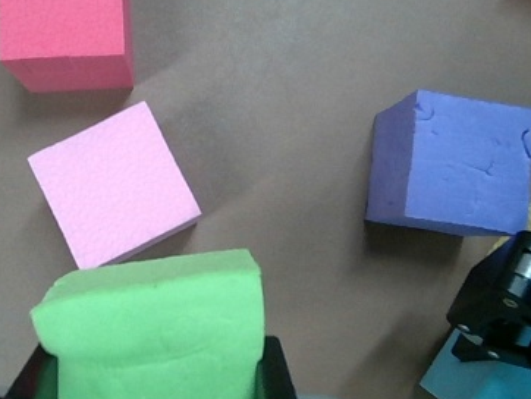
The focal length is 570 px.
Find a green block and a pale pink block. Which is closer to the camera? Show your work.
Green block: at (154, 342), depth ≈ 13.7 cm
Pale pink block: at (115, 189), depth ≈ 25.8 cm
Comparison: 13.7 < 25.8
Answer: green block
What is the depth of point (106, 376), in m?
0.137
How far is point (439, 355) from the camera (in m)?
0.301
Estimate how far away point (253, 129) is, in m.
0.327
